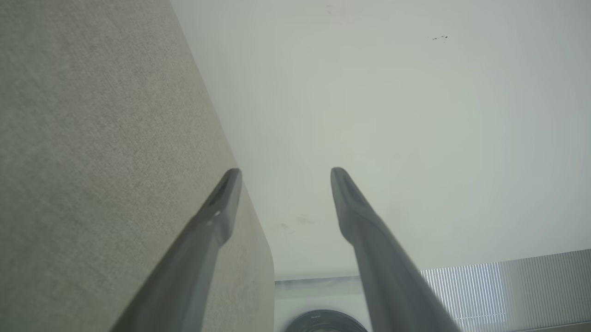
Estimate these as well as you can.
the surface at (389, 258) depth (centimeters): 6
camera depth of the surface at (100, 288) (centimeters): 15
which nearer the surface at (465, 178) vs the surface at (93, 50): surface at (93, 50)
true distance the surface at (100, 288) to the surface at (389, 258) (centimeters): 19
relative depth the surface at (387, 26) wrt the surface at (394, 275) (centimeters): 45
camera depth of the surface at (308, 22) (centimeters): 50
